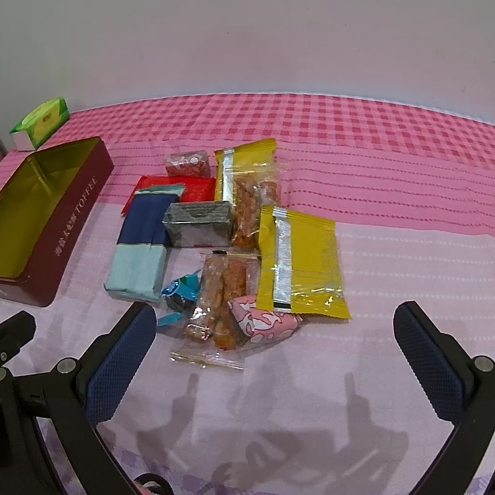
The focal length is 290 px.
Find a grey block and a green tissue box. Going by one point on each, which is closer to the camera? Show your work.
Grey block: pixel (197, 222), depth ≈ 23.3 cm
Green tissue box: pixel (40, 121), depth ≈ 43.0 cm
Comparison: 23.3 < 43.0
Answer: grey block
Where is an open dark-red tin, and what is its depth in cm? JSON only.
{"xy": [40, 212], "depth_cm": 30.3}
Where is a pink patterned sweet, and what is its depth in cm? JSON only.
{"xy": [262, 321], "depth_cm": 17.2}
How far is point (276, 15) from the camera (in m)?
0.374
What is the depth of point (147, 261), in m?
0.225
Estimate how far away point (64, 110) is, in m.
0.493
